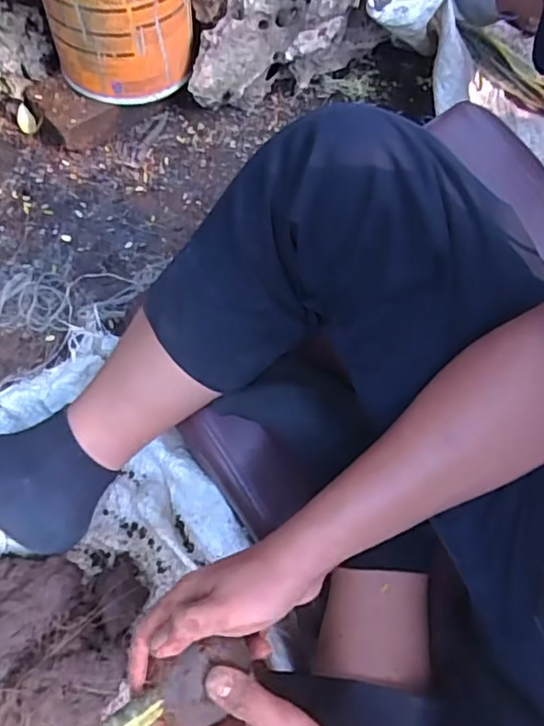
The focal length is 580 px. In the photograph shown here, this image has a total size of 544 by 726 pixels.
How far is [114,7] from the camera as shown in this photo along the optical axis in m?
0.60

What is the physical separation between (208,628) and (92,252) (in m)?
0.45

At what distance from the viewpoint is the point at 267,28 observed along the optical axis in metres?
0.68

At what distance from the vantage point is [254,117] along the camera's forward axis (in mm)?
777

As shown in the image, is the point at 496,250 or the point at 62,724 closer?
the point at 496,250

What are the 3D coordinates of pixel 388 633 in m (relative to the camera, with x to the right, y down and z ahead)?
(0.091, 0.210, 0.479)

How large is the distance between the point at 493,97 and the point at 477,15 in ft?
0.44

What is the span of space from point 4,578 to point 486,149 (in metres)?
0.64

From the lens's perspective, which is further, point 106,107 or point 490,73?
point 490,73

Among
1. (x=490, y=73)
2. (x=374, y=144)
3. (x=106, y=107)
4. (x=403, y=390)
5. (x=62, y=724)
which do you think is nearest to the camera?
(x=374, y=144)

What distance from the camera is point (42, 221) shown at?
0.69 meters

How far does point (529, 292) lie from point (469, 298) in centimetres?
5.3

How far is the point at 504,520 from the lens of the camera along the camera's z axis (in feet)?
1.37

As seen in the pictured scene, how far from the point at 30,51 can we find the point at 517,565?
2.578 feet

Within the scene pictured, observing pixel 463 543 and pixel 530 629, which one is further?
pixel 463 543

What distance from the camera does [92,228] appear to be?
0.69m

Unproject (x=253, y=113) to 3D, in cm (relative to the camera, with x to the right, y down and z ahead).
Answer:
(-2.6, -34.6, 77.6)

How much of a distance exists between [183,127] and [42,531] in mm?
525

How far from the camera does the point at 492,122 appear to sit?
2.077 ft

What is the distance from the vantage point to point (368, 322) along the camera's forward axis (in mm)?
415

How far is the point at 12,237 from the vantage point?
677 millimetres

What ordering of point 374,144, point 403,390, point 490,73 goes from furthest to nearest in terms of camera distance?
point 490,73, point 403,390, point 374,144

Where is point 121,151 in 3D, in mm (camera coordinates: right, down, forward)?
(-201, -284, 758)
